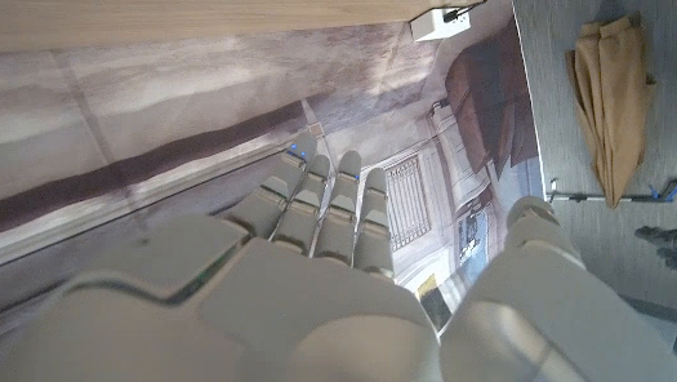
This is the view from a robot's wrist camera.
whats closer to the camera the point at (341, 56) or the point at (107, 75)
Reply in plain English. Of the point at (341, 56) and the point at (107, 75), nearest the camera position is the point at (107, 75).
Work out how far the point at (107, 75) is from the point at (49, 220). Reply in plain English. The straight-line distance between the point at (107, 75) and the point at (49, 220) is 19.2 centimetres.
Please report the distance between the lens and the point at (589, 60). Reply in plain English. From the lens, the point at (589, 60) is about 133.8 centimetres away.
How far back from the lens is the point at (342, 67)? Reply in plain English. Judging by eye, the point at (342, 67) is 58.9 centimetres from the camera.
